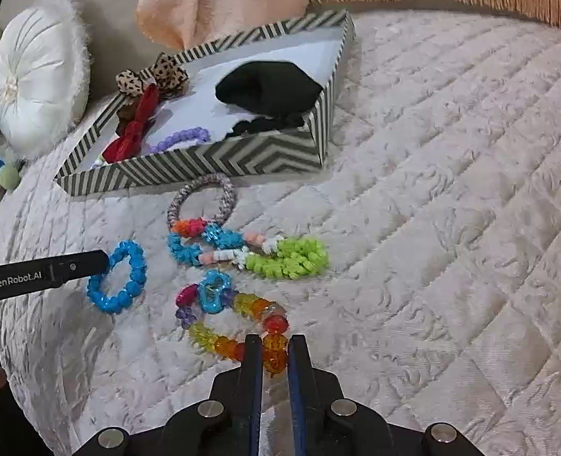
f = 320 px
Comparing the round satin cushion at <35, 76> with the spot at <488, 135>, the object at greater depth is the round satin cushion at <35, 76>.
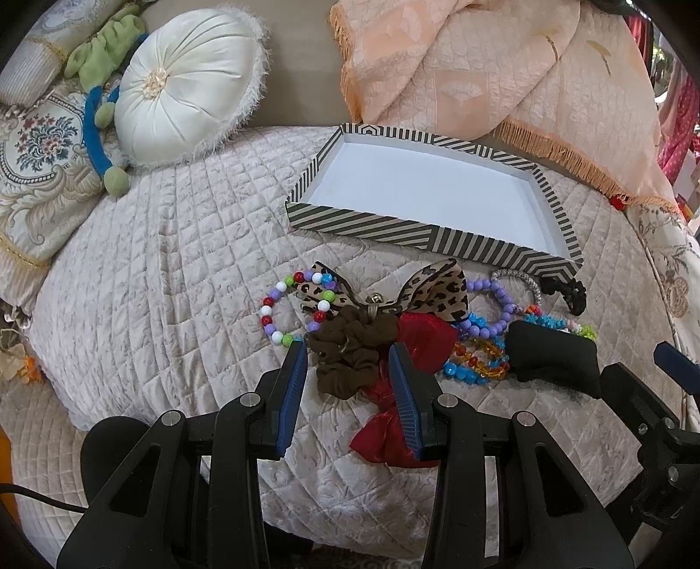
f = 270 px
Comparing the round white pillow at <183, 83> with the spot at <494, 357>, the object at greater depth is the round white pillow at <183, 83>.
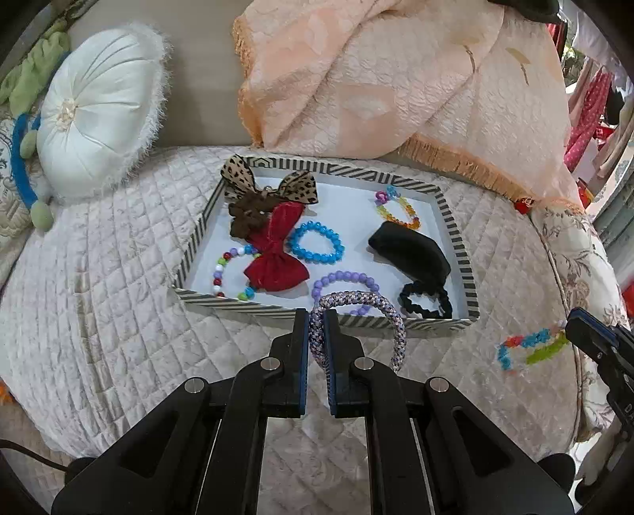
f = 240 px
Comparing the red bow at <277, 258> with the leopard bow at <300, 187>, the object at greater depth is the leopard bow.
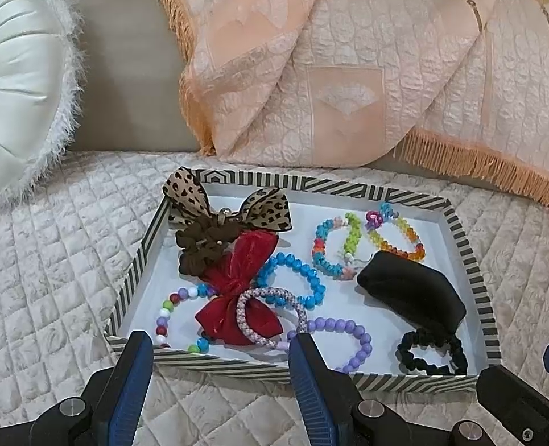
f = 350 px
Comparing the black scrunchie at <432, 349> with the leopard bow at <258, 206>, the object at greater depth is the leopard bow.
